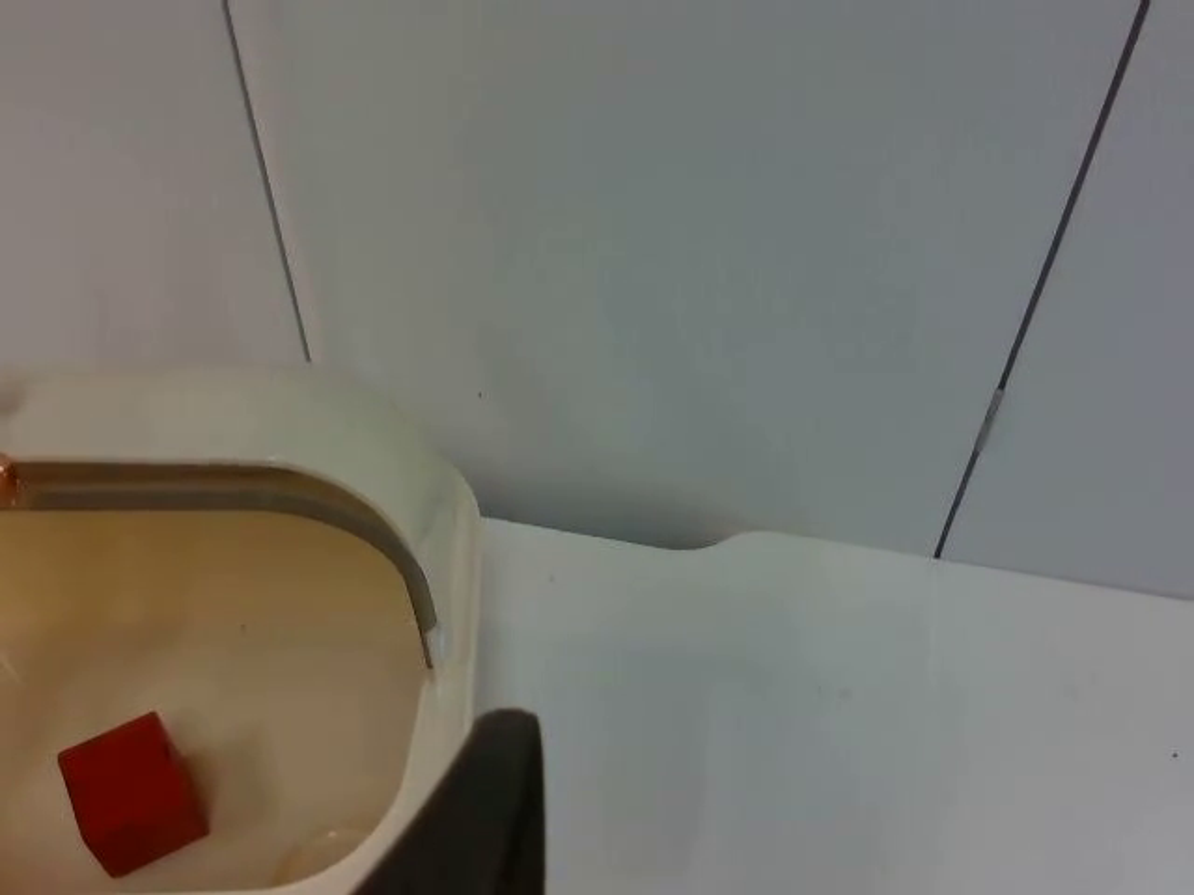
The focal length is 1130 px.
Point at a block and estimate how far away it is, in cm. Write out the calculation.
Position in the image: (131, 793)
Edges: (102, 734), (161, 858)
Size in the image = √((161 − 102)² + (858 − 734)²) = 137 px
Actual size ≈ 6.8 cm
Distance from the camera = focal length × actual size ÷ size in the image = 1130 × 6.8 ÷ 137 = 56.1 cm
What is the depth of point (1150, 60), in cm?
46.7
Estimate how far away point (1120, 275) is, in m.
0.547
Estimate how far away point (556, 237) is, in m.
0.596
